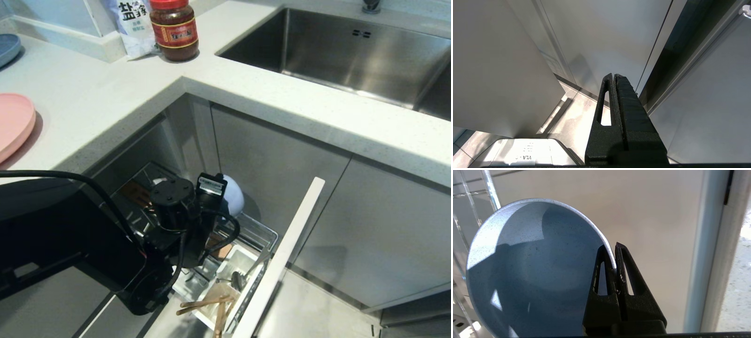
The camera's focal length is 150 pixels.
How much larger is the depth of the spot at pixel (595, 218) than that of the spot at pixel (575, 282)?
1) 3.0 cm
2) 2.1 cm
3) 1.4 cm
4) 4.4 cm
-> 4)
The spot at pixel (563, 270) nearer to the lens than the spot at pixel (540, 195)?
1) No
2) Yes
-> 2)
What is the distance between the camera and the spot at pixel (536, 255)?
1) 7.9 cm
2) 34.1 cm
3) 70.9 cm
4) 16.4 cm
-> 4)
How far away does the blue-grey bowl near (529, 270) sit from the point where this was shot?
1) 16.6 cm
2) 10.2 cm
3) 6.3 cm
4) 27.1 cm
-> 1)
